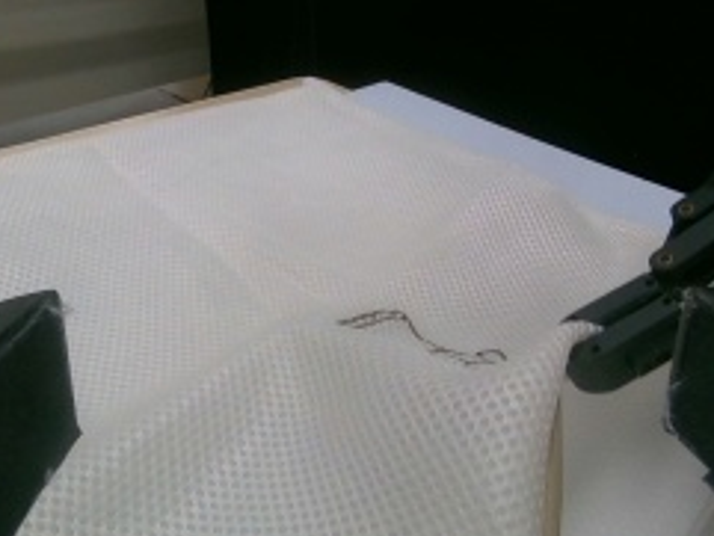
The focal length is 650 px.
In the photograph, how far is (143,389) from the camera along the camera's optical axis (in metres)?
0.25

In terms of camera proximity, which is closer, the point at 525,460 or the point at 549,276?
the point at 525,460

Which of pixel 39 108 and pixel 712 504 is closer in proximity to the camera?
pixel 712 504

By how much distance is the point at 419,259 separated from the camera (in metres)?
0.35

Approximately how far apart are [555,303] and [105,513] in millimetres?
229

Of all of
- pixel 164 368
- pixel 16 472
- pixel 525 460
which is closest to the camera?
pixel 16 472

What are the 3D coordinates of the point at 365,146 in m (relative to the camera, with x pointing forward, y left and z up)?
(0.454, -0.005, 0.085)

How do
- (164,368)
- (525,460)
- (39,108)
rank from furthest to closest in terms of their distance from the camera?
(39,108), (164,368), (525,460)

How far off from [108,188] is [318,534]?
25.4 centimetres

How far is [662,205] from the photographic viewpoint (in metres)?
0.43

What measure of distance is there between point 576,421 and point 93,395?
19.2 centimetres

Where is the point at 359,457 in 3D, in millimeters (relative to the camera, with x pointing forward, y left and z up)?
(223, -1, -66)

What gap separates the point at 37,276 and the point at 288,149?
0.647 ft

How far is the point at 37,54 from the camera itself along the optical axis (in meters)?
1.45

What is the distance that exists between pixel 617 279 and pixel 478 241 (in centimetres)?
7.4

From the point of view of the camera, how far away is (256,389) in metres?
0.25

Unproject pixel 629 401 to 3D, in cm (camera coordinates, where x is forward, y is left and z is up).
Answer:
(27.5, -11.2, -5.5)

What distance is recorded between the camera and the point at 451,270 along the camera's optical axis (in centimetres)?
34.1

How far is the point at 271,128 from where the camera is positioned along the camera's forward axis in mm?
464

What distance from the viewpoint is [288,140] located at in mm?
452

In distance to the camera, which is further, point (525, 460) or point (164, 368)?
point (164, 368)

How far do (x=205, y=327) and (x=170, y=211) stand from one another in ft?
0.35

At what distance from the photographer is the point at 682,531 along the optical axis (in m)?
0.23
